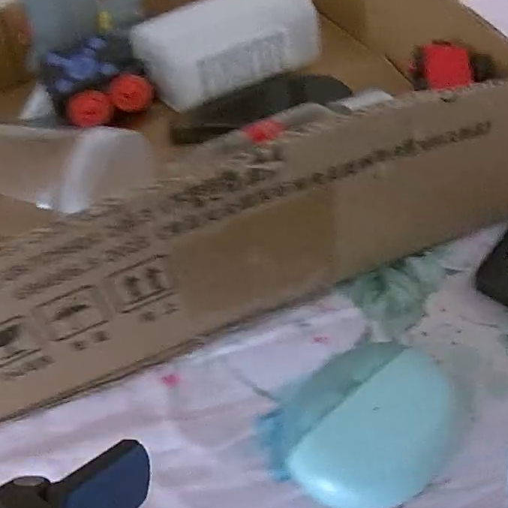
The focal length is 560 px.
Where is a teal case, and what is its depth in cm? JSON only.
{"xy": [374, 429], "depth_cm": 16.3}
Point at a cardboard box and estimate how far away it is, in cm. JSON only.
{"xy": [217, 245], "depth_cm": 16.7}
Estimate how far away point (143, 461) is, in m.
0.13
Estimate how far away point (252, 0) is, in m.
0.26
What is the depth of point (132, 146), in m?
0.19
